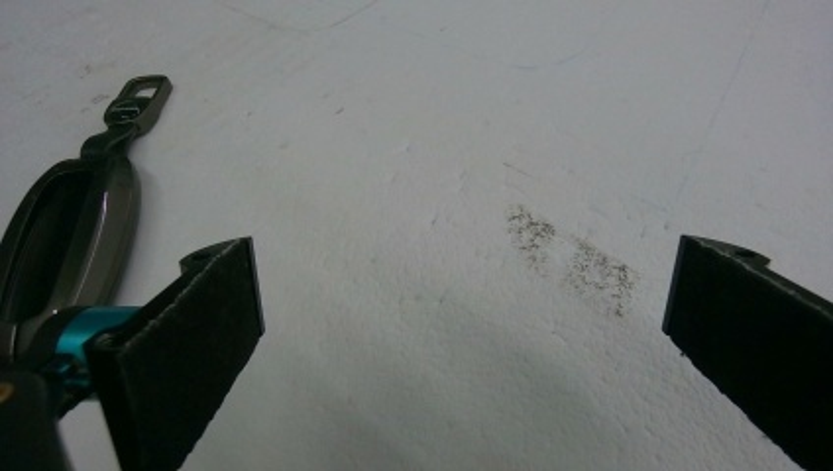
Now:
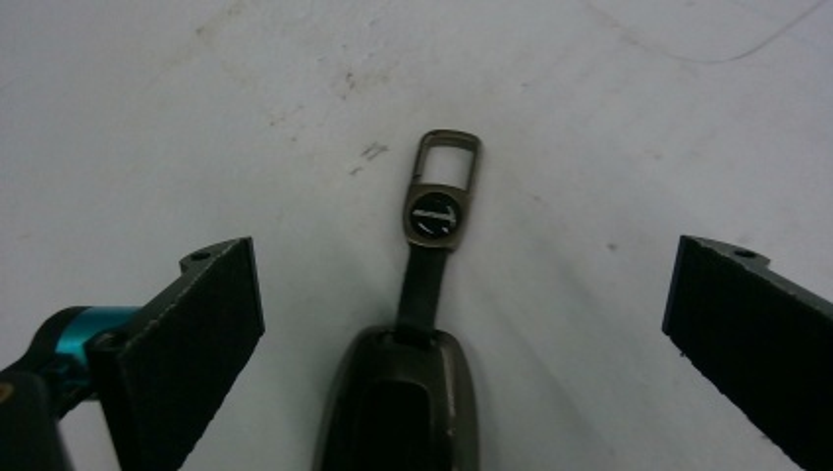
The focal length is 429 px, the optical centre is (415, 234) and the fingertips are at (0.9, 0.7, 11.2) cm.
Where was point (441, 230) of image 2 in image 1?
[130, 115]
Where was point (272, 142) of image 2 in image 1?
[22, 106]
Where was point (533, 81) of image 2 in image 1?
[212, 52]
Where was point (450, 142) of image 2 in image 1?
[148, 81]
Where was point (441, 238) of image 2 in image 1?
[129, 119]
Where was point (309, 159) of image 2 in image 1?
[50, 110]
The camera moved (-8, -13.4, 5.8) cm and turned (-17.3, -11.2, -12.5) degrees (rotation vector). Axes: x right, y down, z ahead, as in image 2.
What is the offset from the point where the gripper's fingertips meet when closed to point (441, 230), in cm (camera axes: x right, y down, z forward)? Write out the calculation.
Match in image 1: (130, 115)
Lens distortion: small
With the camera's turn undone = (130, 115) rotated by (17.3, 11.2, 12.5) degrees = (252, -77)
Shift in y = -77 − 230 = -307 px
Pixels from centre = -77 − 234 = -311 px
Depth = (focal length × move down − pixels from centre × move ahead) ÷ shift = (429 × (-13.4) − (-311) × 5.8) ÷ (-307) = (-5748.6 − (-1803.8)) ÷ (-307) = -3944.8 ÷ (-307) = 12.8 cm
Right of the camera = (x − centre x) × depth ÷ focal length = (441 − 415) × 12.8 ÷ 429 = 0.8 cm
Down from the camera = (y − centre y) × depth ÷ focal length = (230 − 234) × 12.8 ÷ 429 = -0.1 cm
From the fingertips = (right, down, depth) − fingertips = (0.8, -0.1, 12.8) − (0.9, 0.7, 11.2) = (-0.1, -0.8, 1.6) cm
Would the fingertips close on that exact spot? no
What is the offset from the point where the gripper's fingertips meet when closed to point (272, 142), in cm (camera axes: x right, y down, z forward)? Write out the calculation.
Match in image 1: (22, 106)
Lens distortion: small
With the camera's turn undone = (22, 106) rotated by (17.3, 11.2, 12.5) degrees = (154, -101)
Shift in y = -101 − 142 = -243 px
Pixels from centre = -101 − 234 = -335 px
Depth = (focal length × move down − pixels from centre × move ahead) ÷ shift = (429 × (-13.4) − (-335) × 5.8) ÷ (-243) = (-5748.6 − (-1943)) ÷ (-243) = -3805.6 ÷ (-243) = 15.7 cm
Right of the camera = (x − centre x) × depth ÷ focal length = (272 − 415) × 15.7 ÷ 429 = -5.2 cm
Down from the camera = (y − centre y) × depth ÷ focal length = (142 − 234) × 15.7 ÷ 429 = -3.4 cm
From the fingertips = (right, down, depth) − fingertips = (-5.2, -3.4, 15.7) − (0.9, 0.7, 11.2) = (-6.1, -4.1, 4.5) cm
Would the fingertips close on that exact spot? no
